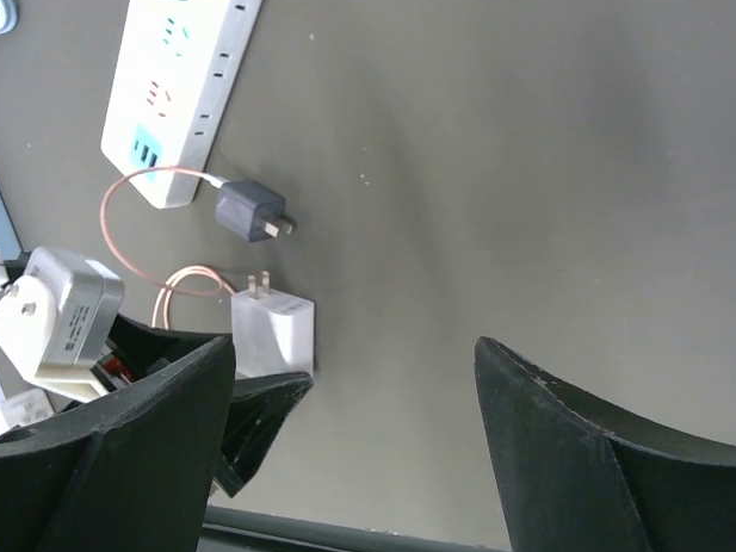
Query: What's the additional depth of the spot at pixel 446,341 compared with the spot at pixel 581,69?
Result: 6.8 centimetres
Query: From where the camera sits, does the spot at pixel 73,159 lie nearer than the spot at pixel 561,491?
Result: No
Query: what's the real distance the spot at pixel 561,491 to the spot at pixel 697,335
Result: 15.8 centimetres
Query: Is the spot at pixel 110,177 or the spot at pixel 697,335 the nearer one?
Result: The spot at pixel 697,335
Query: How far back from the lens is the spot at pixel 635,279?
Result: 20.8 centimetres
Query: how far is the spot at pixel 581,69 from the spot at pixel 635,279 in real life
Result: 9.4 centimetres
